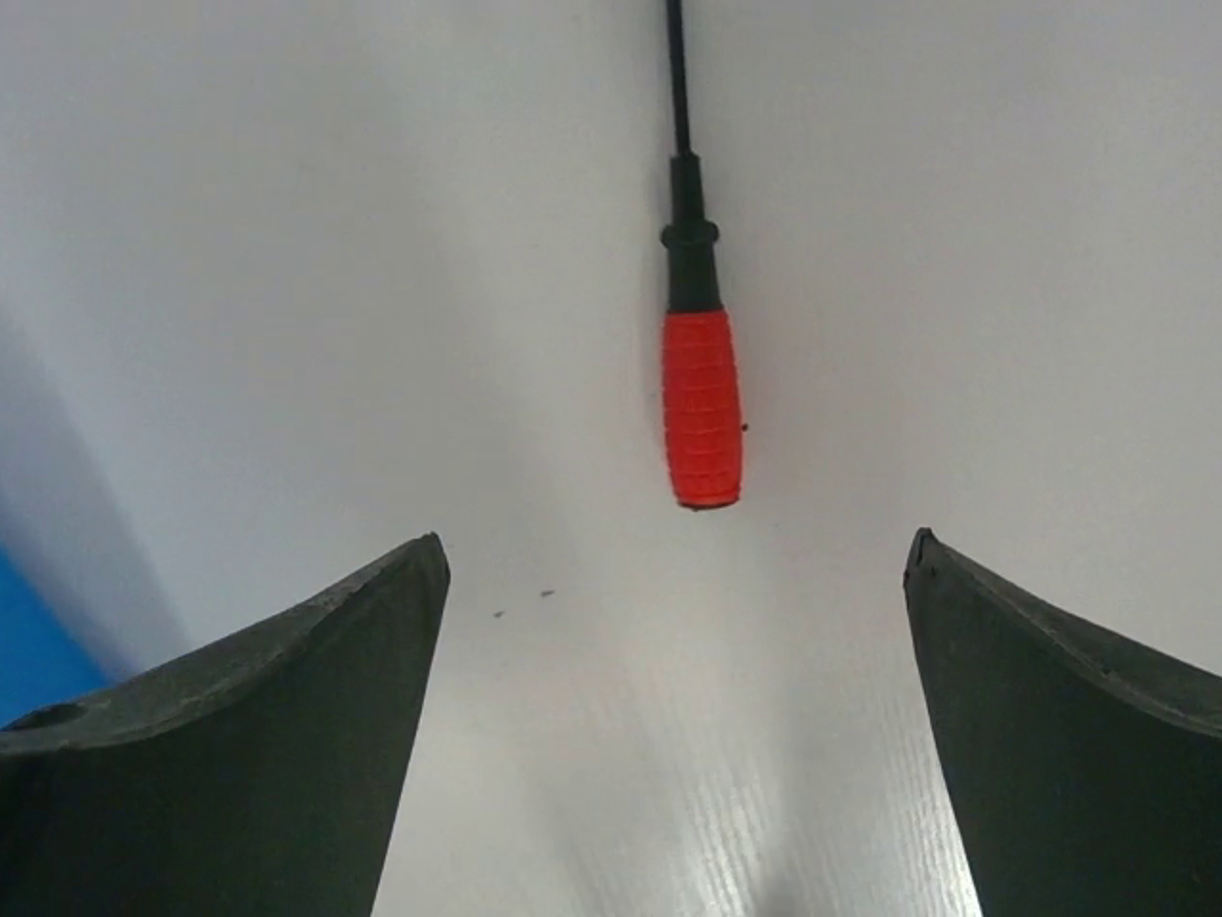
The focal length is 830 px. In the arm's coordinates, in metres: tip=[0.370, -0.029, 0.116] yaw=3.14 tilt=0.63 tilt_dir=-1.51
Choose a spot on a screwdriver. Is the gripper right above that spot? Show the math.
Screwdriver: at (701, 363)
Going straight down, the gripper lands at: (689, 439)
Gap right in the image ≈ 0.003 m
Gap up in the image ≈ 0.020 m
Image right, in the arm's axes = (cos(yaw), sin(yaw)) = (cos(3.14), sin(3.14)) = (-1.000, 0.002)
Image up, in the arm's axes = (-sin(yaw), cos(yaw)) = (-0.002, -1.000)
Move = gap right × image right + gap up × image up = 0.003 × (-1.000, 0.002) + 0.020 × (-0.002, -1.000) = (-0.003, -0.020) m
Goal = tip + move = (0.370, -0.029) + (-0.003, -0.020) = (0.367, -0.049) m
Length of the move = √((-0.003)² + (-0.020)²) = 0.02022 m
Lined up (within 0.02 m)? 0.02022 ≥ 0.02, so no
